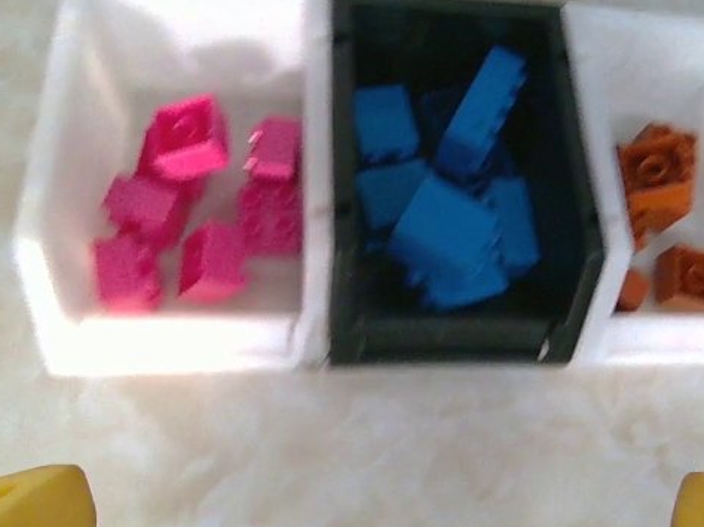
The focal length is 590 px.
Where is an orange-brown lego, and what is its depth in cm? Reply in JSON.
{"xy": [689, 275], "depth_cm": 32.2}
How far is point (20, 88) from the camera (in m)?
0.329
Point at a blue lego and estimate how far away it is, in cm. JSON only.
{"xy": [385, 126], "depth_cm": 31.2}
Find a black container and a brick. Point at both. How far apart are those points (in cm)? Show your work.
Black container: pixel (425, 43), depth ≈ 30.5 cm
Brick: pixel (214, 256), depth ≈ 27.3 cm
Gap across the image ≈ 15.2 cm
Depth gap = 30.5 − 27.3 = 3.2 cm
Total distance = √(gap across the image² + depth gap²) = √(15.2² + 3.2²) = 15.5 cm
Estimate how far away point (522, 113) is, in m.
0.311
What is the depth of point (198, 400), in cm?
28.7
